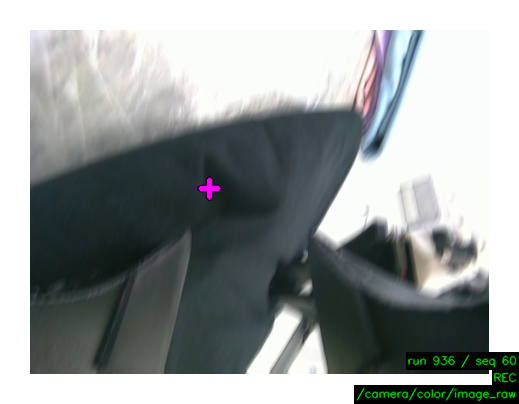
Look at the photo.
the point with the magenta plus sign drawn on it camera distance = 143 mm
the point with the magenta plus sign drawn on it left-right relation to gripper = left
